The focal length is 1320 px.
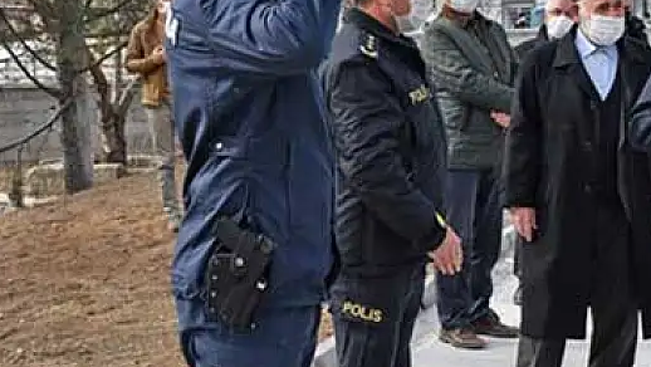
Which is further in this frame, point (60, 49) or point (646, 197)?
point (60, 49)

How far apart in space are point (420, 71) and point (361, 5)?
11.7 inches

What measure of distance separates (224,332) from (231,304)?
0.36 ft

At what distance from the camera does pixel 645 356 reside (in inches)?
280

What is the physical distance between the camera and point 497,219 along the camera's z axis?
8.29m

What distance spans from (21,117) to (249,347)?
2699 cm

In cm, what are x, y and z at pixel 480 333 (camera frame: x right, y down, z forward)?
(91, 88, 765)

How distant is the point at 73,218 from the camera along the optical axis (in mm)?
12599

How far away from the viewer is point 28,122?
29463mm

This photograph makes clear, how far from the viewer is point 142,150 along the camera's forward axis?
976 inches

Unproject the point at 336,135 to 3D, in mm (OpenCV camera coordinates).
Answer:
(37, -160, 4406)

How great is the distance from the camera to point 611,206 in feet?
19.0

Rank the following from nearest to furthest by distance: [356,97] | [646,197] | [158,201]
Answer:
[356,97] < [646,197] < [158,201]

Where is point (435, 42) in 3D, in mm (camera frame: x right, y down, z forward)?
(657, -842, 7898)

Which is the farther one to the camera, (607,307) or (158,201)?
(158,201)

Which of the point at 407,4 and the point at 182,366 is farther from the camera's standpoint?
the point at 182,366

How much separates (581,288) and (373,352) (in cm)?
169

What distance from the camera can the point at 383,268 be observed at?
4389 mm

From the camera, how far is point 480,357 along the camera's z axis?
7.18 meters

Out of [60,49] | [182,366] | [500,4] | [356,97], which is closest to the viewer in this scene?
[356,97]

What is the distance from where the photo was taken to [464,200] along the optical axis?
7674 mm

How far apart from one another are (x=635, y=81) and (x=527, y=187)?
69cm

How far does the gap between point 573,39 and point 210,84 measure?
9.45 feet
